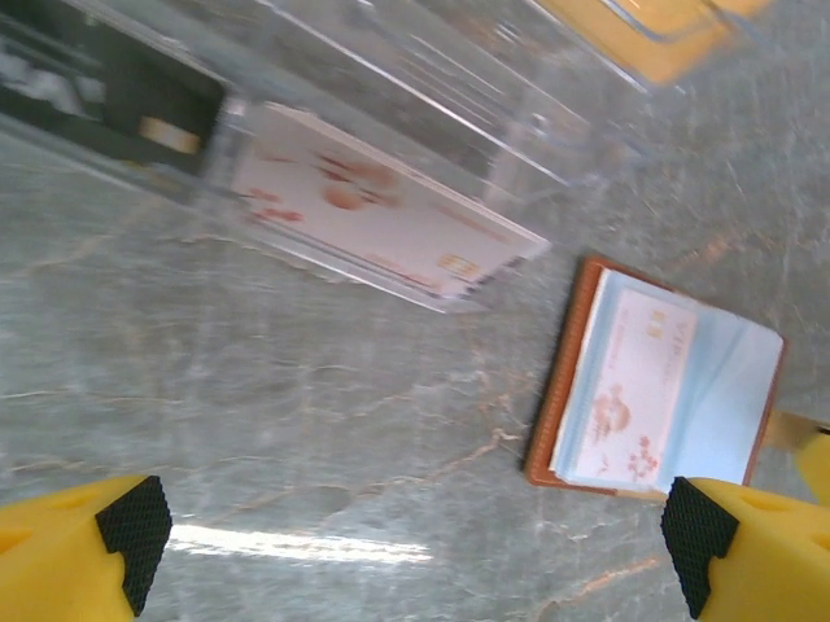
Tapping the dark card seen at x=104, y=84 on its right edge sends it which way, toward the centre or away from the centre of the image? away from the centre
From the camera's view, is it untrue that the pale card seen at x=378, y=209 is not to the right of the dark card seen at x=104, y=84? yes
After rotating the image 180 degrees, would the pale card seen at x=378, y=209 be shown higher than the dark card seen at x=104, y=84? yes
